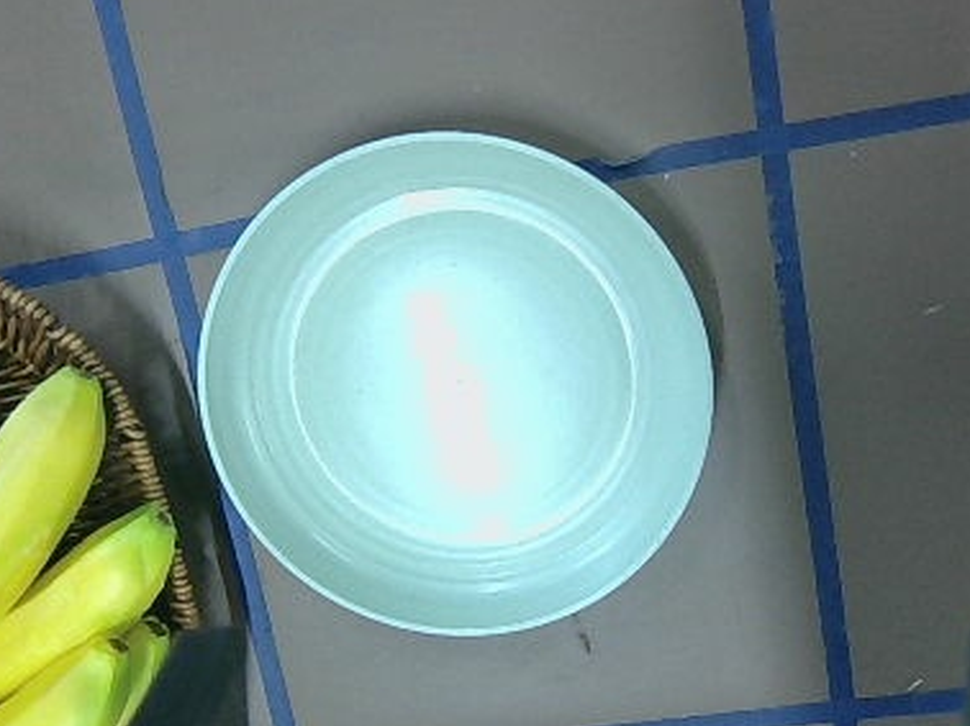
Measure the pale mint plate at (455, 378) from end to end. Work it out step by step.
Real size ≈ 19.6 cm
Opposite edges: (198, 384), (712, 384)
Apparent size = 712 - 198 = 514 px
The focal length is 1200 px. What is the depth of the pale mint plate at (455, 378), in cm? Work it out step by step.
Depth = focal length * real size / apparent size = 1200 * 19.6 / 514 = 45.8 cm
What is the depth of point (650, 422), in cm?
45.9
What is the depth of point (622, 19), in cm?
43.7
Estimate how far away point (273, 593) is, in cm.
50.8
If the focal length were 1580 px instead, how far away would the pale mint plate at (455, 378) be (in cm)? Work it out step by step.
Depth = focal length * real size / apparent size = 1580 * 19.6 / 514 = 60.2 cm
